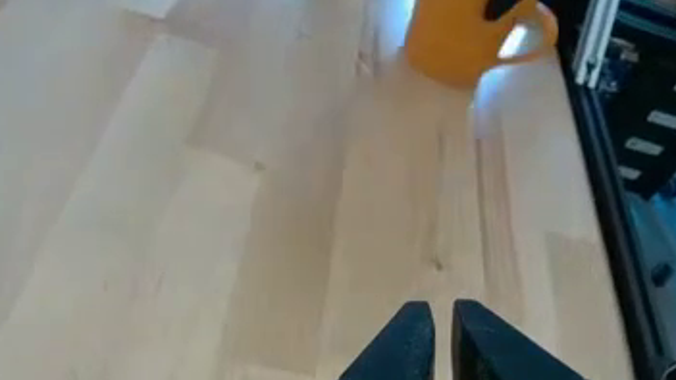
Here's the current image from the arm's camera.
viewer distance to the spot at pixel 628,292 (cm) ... 39.3
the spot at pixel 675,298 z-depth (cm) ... 159.3
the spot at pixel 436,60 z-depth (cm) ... 48.7
